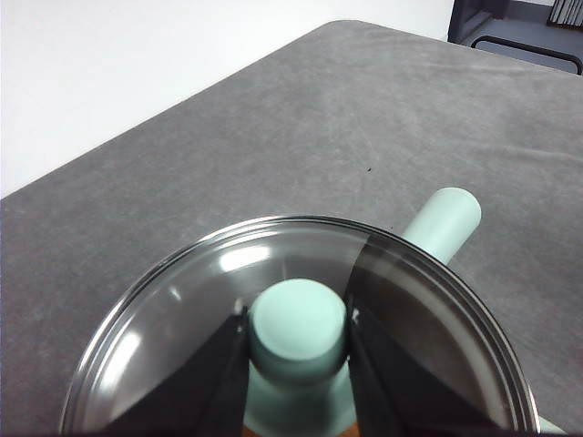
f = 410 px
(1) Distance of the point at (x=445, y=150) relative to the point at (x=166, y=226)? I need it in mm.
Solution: Around 323 mm.
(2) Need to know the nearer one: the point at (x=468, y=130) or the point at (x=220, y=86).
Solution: The point at (x=468, y=130).
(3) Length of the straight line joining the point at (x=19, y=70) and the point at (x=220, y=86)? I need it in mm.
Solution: Around 258 mm.
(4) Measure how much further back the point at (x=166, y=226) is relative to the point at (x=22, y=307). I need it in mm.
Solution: Around 63 mm.
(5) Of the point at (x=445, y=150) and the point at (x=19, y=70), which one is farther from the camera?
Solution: The point at (x=445, y=150).
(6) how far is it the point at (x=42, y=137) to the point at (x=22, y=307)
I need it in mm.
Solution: Around 197 mm.
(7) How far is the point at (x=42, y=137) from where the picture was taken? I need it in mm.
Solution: Around 446 mm.
